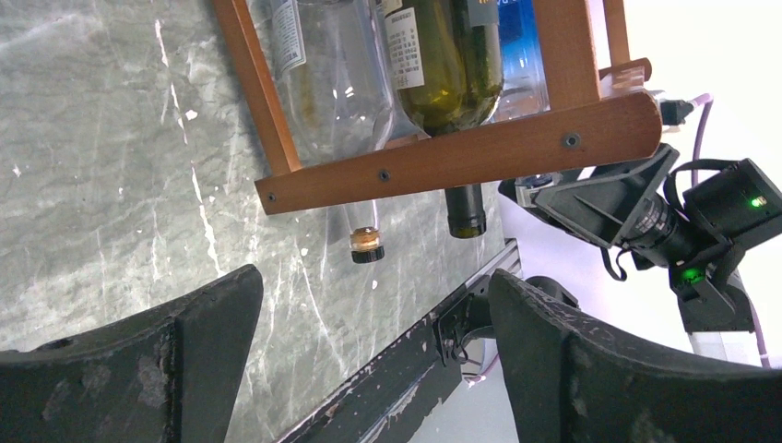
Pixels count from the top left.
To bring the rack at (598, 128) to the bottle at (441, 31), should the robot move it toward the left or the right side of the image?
Left.

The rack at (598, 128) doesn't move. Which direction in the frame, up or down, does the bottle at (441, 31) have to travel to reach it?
Down.

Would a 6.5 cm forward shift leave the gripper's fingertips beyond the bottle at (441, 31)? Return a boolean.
False

